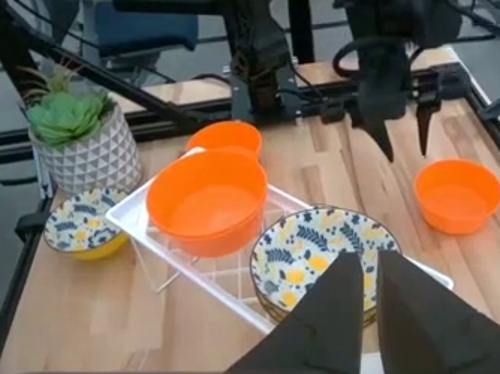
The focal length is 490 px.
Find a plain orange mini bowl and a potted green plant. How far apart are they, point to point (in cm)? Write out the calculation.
Plain orange mini bowl: at (458, 195), depth: about 71.6 cm
Potted green plant: at (80, 133), depth: about 67.5 cm
Offset across the image: about 54.5 cm
Depth offset = 71.6 - 67.5 = 4.1 cm
Distance = sqrt(offset across the image^2 + depth offset^2) = sqrt(54.5^2 + 4.1^2) = 54.7 cm
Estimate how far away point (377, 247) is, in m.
0.411
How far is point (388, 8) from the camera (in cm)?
50.7
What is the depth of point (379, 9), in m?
0.517
